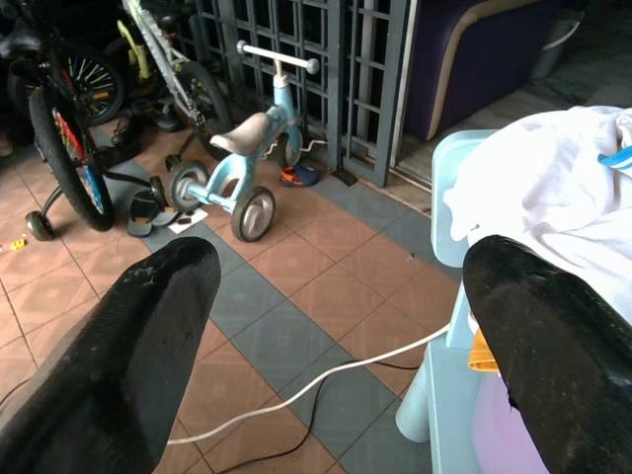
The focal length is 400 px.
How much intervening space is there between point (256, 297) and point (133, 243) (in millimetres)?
455

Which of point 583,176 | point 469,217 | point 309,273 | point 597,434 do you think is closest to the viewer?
point 597,434

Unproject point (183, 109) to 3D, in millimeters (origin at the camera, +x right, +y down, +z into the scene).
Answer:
(-504, -471, 1489)

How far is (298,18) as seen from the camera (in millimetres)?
1270

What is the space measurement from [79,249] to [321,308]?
778 mm

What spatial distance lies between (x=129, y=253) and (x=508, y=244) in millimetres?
1291

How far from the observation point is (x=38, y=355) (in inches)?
39.15

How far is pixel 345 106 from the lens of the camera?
1.353 meters

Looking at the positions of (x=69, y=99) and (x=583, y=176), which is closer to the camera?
(x=583, y=176)

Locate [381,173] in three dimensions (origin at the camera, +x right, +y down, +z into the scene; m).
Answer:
(0.209, -0.216, 1.377)

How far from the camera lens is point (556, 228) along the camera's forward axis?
30.9cm

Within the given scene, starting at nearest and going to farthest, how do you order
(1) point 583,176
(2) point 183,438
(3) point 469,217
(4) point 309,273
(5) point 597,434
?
(5) point 597,434
(1) point 583,176
(3) point 469,217
(2) point 183,438
(4) point 309,273

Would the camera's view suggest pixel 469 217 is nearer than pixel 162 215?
Yes

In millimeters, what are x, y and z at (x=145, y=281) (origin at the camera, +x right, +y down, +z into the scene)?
(-30, 8, 71)

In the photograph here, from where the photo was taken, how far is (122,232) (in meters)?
1.287

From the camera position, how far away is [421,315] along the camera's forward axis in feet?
3.452

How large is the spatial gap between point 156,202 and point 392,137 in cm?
79.0

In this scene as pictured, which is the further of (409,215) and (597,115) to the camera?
(409,215)

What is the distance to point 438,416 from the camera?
0.564m

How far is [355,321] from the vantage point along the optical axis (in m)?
1.045

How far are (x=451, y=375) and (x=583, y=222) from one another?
379 millimetres

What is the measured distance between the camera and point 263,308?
1081mm

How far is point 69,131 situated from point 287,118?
0.658 metres
